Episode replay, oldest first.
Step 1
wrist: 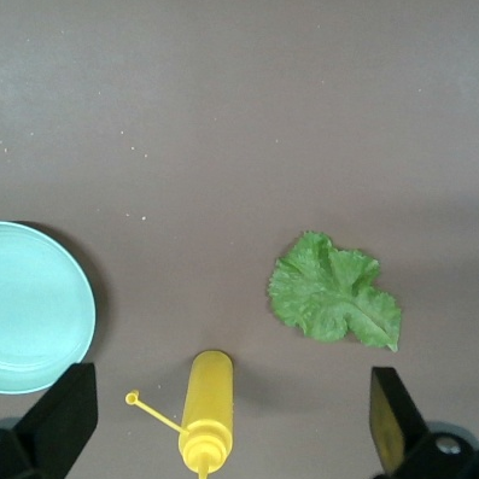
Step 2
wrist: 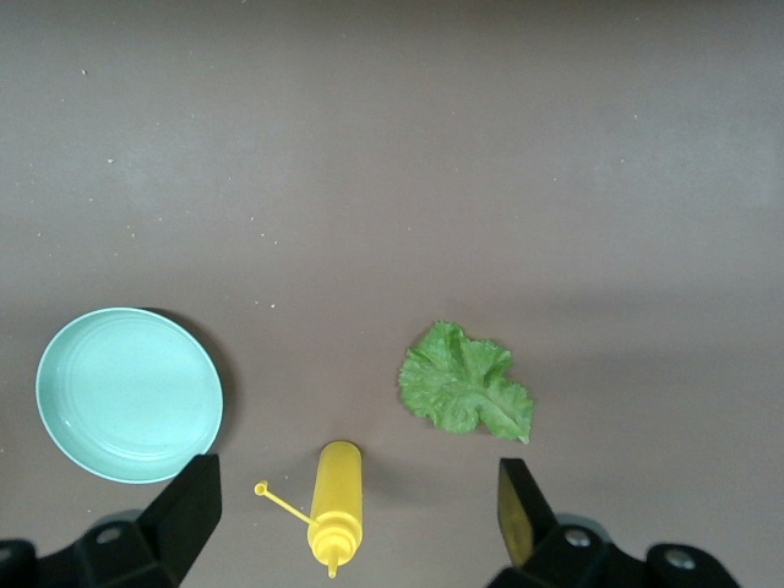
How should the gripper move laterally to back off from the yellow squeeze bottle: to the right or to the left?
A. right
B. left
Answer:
A.
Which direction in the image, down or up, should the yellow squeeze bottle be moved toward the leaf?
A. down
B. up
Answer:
B.
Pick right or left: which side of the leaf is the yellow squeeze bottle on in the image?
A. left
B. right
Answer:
A.
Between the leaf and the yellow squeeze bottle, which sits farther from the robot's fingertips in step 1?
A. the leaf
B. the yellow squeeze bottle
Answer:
A.
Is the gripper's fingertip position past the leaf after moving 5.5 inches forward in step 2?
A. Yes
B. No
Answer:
B.
